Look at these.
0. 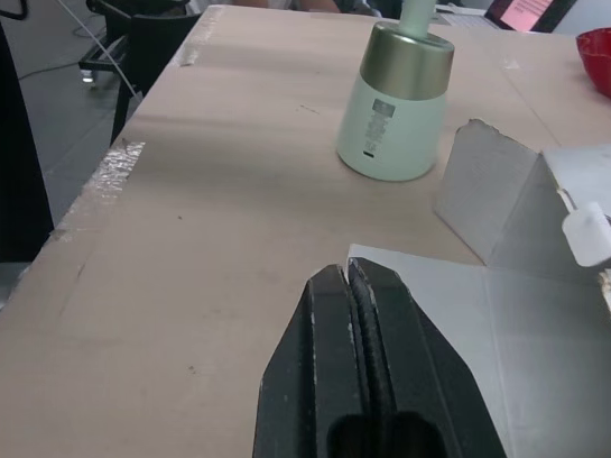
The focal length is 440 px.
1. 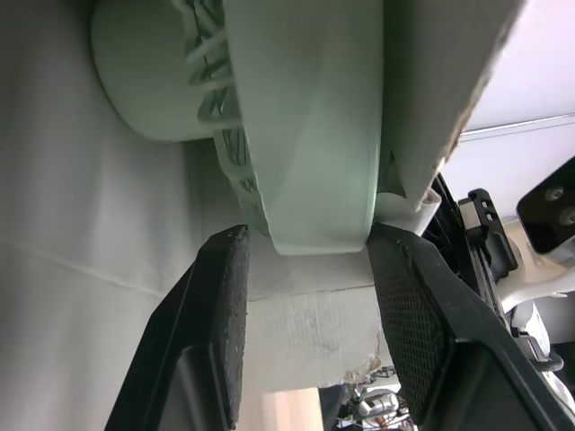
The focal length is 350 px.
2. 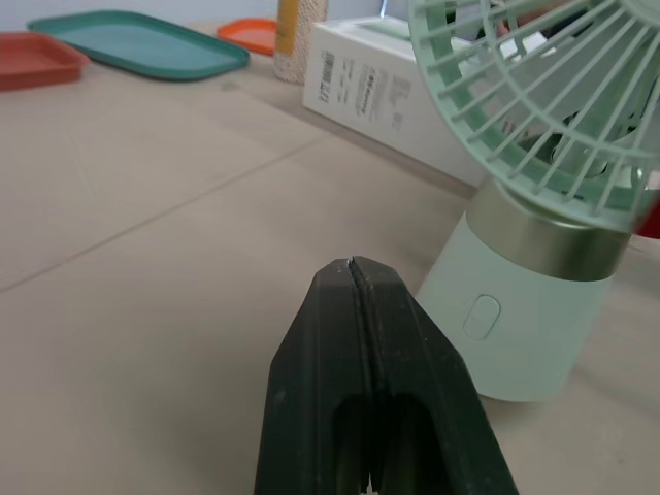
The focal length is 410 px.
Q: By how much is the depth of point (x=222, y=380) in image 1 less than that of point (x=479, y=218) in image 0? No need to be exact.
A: 211 millimeters
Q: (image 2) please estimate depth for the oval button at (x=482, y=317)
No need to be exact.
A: 176 millimeters
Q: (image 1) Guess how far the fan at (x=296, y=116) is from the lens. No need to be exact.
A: 62 millimeters
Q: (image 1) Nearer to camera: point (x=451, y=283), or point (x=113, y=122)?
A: point (x=451, y=283)
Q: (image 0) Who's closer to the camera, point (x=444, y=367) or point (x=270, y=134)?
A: point (x=444, y=367)
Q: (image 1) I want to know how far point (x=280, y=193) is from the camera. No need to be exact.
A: 74 millimeters
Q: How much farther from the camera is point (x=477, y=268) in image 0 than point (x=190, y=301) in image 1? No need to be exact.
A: 201 millimeters
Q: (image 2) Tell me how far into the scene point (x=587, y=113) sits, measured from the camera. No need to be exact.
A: 125 millimeters
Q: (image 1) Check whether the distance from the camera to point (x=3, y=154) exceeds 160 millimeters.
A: no
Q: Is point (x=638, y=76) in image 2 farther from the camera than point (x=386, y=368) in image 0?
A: yes
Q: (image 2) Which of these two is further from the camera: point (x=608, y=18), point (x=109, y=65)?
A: point (x=109, y=65)
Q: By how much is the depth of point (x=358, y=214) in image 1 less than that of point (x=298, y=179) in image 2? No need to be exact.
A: 250 millimeters
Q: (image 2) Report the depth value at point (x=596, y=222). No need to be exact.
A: 134 millimeters
